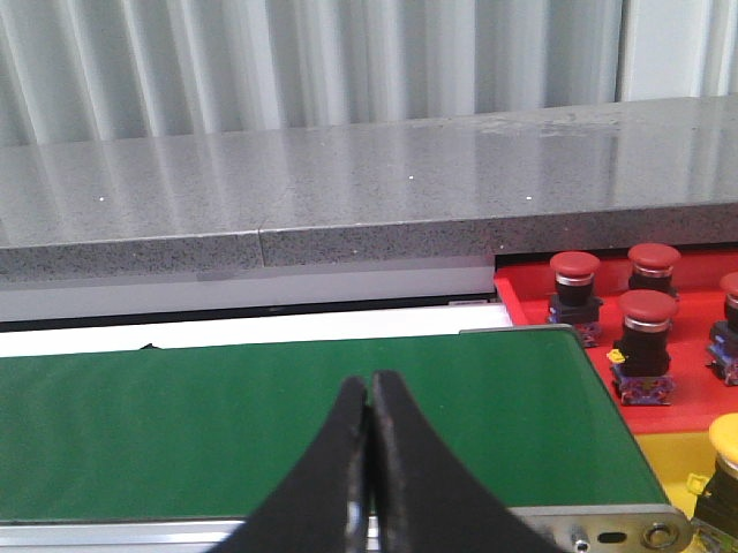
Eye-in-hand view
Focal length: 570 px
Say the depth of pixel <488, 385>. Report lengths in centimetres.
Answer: 33.0 cm
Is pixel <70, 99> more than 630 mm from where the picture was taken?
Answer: yes
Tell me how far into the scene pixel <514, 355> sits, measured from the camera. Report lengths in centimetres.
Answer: 35.6 cm
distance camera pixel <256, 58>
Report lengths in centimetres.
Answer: 95.8 cm
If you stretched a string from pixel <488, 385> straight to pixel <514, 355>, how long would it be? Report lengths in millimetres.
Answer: 37 mm
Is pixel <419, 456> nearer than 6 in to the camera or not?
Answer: yes
